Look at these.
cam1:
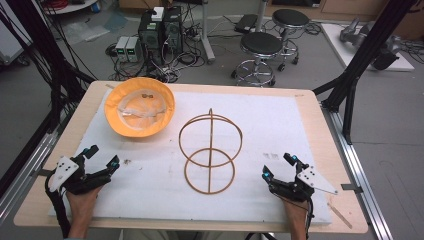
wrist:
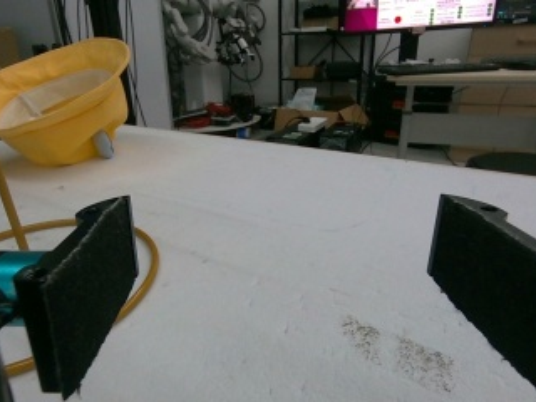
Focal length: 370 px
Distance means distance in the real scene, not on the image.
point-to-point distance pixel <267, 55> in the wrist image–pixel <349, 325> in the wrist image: 337 cm.
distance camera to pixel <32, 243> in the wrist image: 26 cm.
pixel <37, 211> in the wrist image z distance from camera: 31 cm.
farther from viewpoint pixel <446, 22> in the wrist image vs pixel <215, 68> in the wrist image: Pixel <215, 68> in the wrist image.
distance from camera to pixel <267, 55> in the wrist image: 327 cm.
